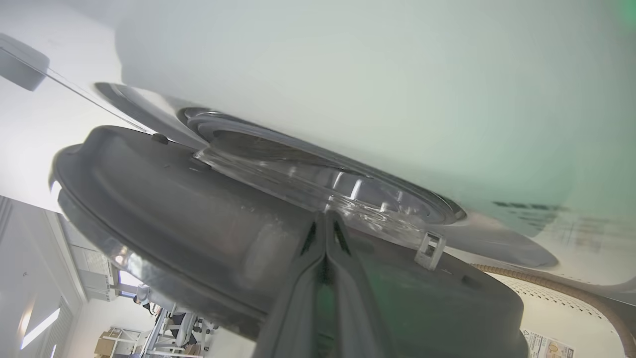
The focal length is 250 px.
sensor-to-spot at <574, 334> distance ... 0.384 meters.
